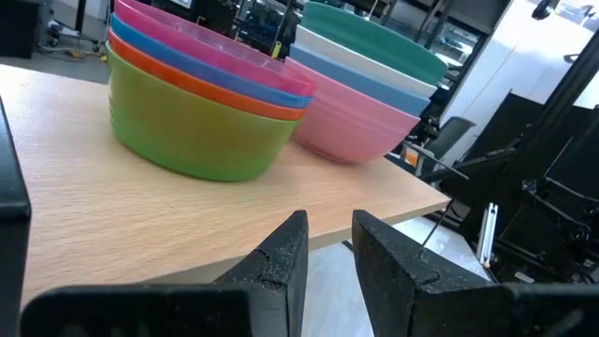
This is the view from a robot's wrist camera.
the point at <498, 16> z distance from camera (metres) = 4.44
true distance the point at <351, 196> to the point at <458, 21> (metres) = 5.40
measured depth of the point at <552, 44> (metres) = 4.33
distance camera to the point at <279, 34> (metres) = 4.69
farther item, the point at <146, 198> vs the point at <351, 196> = point at <351, 196>
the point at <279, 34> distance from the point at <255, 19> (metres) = 0.42
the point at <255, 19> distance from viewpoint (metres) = 4.65
